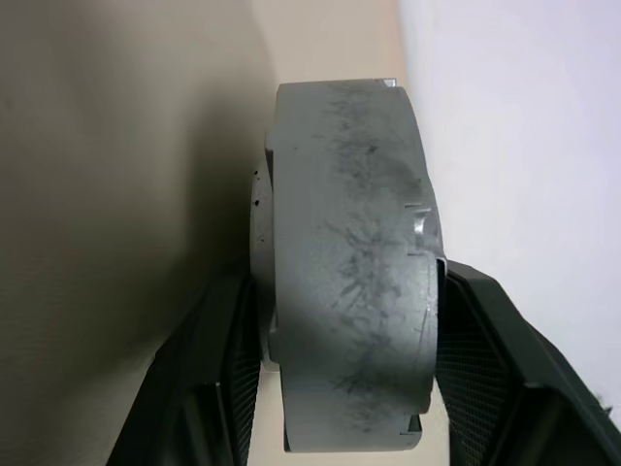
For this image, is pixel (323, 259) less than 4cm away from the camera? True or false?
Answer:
False.
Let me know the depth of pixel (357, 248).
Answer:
Its depth is about 0.068m.
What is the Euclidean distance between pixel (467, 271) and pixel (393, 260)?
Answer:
Looks like 0.025m.
